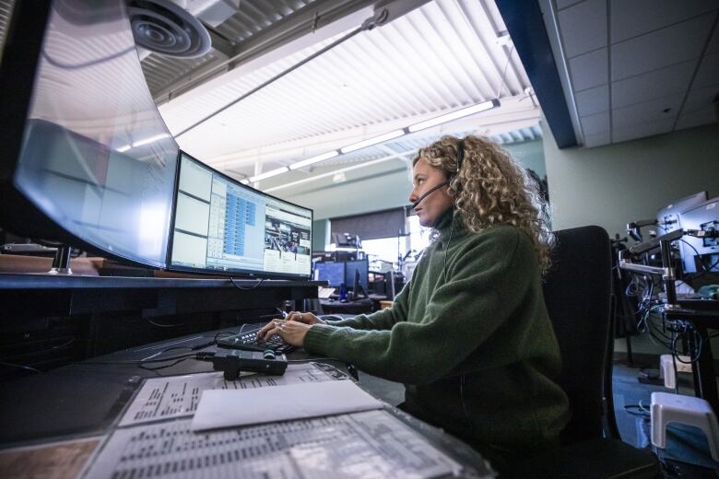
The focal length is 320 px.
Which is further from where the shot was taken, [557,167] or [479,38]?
[557,167]

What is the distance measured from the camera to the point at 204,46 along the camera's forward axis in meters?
2.10

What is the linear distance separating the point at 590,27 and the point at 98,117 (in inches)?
109

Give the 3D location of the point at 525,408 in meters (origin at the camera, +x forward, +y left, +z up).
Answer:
(0.70, -0.36, -0.37)

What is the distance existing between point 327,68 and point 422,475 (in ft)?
12.9

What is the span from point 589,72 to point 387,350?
2998 millimetres

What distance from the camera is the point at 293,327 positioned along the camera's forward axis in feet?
2.63

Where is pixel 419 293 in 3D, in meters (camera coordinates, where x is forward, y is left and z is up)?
(1.07, -0.20, -0.18)

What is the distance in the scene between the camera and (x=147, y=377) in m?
0.60

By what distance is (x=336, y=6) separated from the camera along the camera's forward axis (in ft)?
8.17

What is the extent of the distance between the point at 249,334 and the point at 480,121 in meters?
4.38

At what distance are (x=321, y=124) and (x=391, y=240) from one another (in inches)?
115

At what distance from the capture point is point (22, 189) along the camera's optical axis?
0.39 m

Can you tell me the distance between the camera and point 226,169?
6.54 metres

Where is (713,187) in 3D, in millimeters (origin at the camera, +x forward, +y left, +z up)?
(3336, -3668, 539)

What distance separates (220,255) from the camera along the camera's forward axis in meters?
1.17

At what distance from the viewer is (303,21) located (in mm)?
2660

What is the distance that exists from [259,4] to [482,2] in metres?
1.83

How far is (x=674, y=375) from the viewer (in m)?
2.19

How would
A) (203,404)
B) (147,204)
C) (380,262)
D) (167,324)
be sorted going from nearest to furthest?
(203,404) < (147,204) < (167,324) < (380,262)

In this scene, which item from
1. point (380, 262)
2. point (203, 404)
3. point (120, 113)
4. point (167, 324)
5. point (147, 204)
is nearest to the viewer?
point (203, 404)

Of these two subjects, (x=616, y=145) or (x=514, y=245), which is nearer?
(x=514, y=245)

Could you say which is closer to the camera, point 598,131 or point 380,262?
point 598,131
